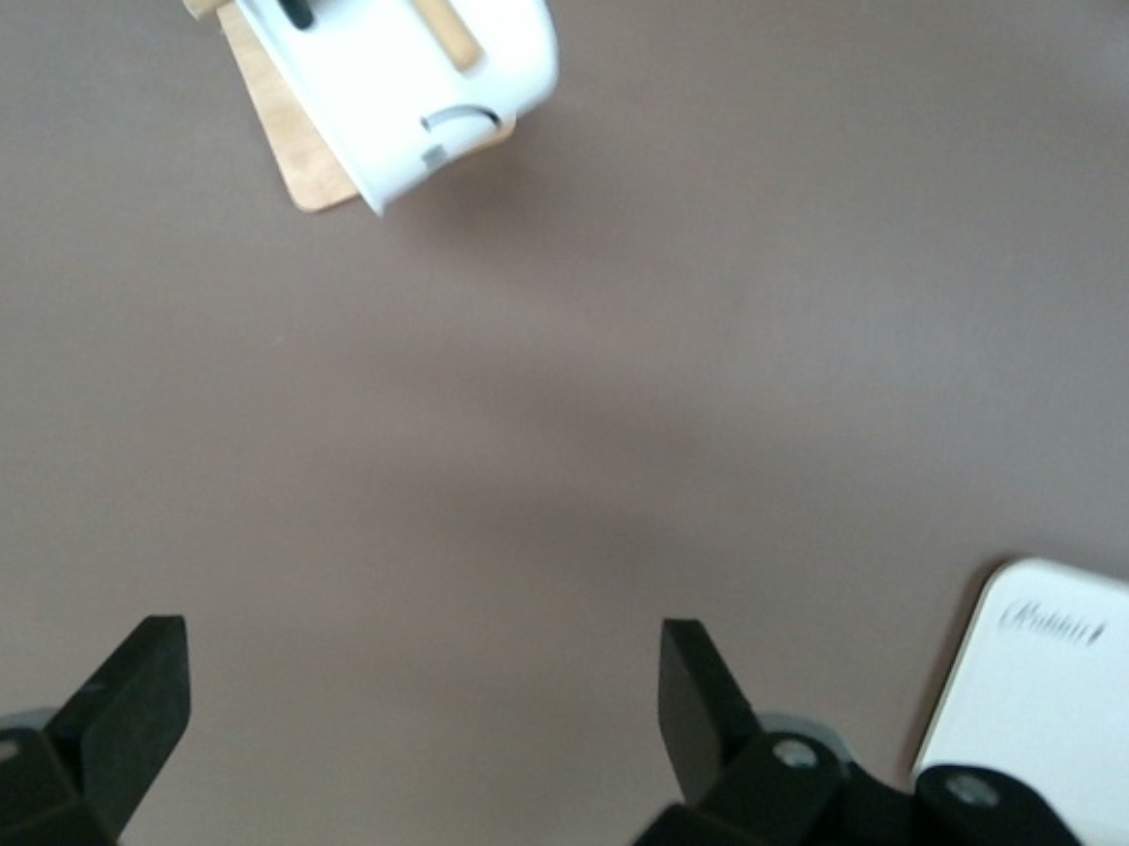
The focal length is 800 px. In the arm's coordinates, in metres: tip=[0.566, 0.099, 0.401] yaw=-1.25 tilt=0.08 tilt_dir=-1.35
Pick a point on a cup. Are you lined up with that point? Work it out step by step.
Cup: pixel (420, 52)
Going straight down, the gripper lands at: (417, 393)
Error right in the image ≈ 0.003 m
Error up in the image ≈ 0.153 m
Image right, in the arm's axes = (cos(yaw), sin(yaw)) = (cos(-1.25), sin(-1.25)) = (0.315, -0.949)
Image up, in the arm's axes = (-sin(yaw), cos(yaw)) = (0.949, 0.315)
Move = error right * image right + error up * image up = 0.003 * (0.315, -0.949) + 0.153 * (0.949, 0.315) = (0.146, 0.045) m
Target = tip + move = (0.566, 0.099) + (0.146, 0.045) = (0.712, 0.144) m
Distance to move = sqrt(0.146^2 + 0.045^2) = 0.153 m
Lined up (within 0.02 m)? 0.153 >= 0.02, so no
